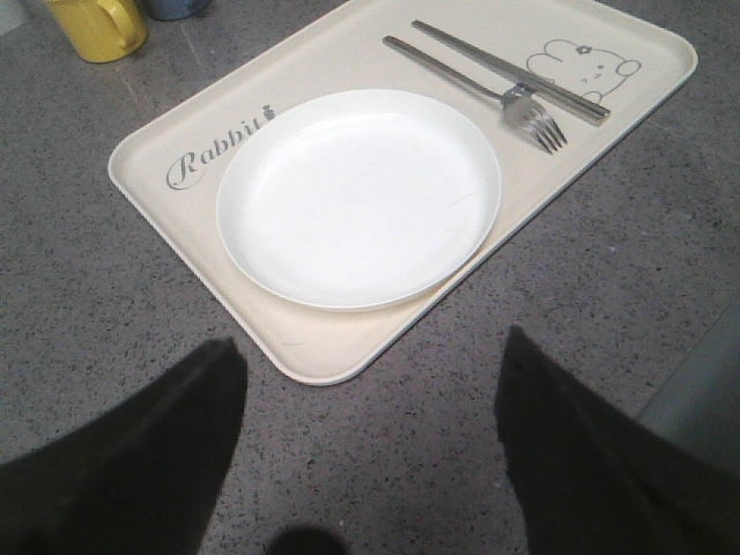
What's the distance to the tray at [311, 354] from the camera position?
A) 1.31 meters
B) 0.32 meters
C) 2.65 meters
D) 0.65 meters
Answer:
B
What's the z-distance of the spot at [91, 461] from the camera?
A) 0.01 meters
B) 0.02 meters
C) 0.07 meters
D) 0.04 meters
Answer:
C
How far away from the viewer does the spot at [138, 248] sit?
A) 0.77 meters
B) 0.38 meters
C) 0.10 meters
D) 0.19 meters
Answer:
B
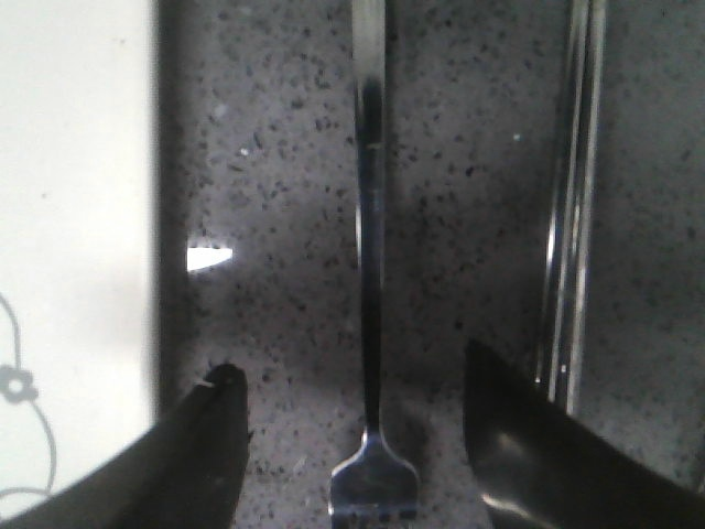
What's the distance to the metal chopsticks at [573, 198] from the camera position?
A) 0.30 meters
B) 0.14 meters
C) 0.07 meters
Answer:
B
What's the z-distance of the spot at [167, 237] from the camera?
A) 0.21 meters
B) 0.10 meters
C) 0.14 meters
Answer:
C
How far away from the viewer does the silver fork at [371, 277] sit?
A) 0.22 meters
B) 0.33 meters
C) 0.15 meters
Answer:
C
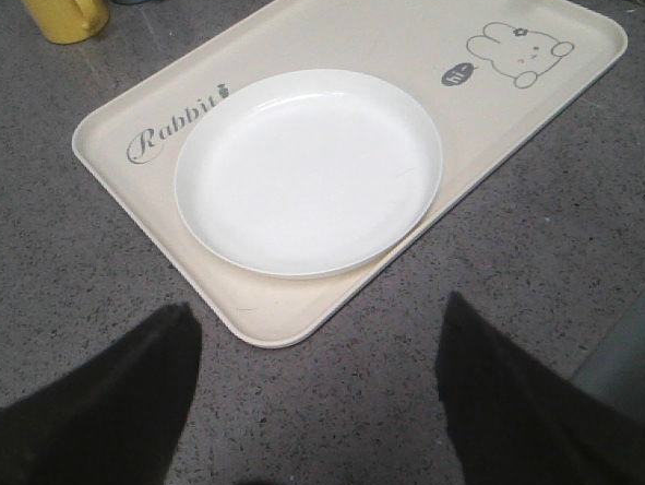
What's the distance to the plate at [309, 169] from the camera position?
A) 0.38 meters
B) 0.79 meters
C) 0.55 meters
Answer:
A
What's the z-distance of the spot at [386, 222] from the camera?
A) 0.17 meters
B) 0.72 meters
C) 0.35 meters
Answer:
C
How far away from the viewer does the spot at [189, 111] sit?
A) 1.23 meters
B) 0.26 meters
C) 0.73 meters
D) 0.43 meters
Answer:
D
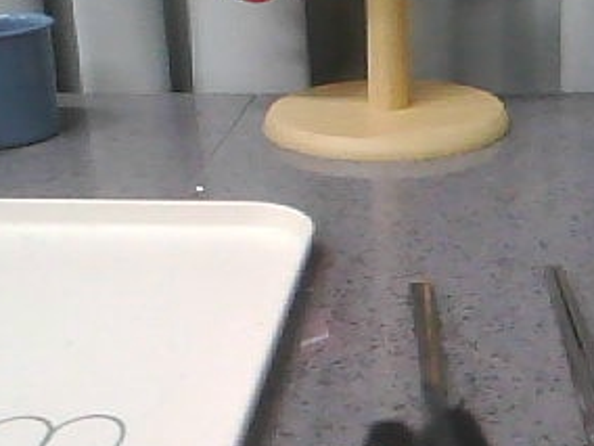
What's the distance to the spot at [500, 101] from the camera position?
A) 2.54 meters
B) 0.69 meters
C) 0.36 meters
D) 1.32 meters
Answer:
B
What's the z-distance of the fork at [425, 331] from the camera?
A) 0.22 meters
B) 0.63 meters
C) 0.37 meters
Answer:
C
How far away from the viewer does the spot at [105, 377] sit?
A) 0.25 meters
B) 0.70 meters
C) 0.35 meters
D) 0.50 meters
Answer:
C
